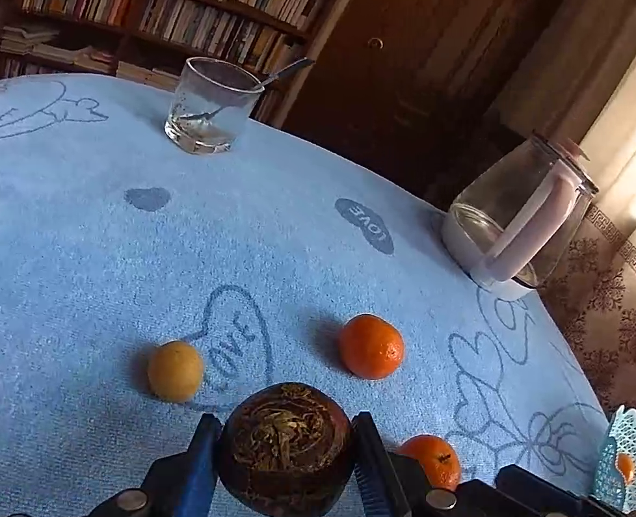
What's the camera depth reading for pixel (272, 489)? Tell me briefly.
From the lens, pixel (272, 489) is about 9.2 cm away.

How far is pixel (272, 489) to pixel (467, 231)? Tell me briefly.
The 3D distance between pixel (272, 489) and pixel (467, 231) comes to 41.4 cm.

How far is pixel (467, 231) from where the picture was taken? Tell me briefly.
The camera depth at pixel (467, 231) is 44.9 cm.

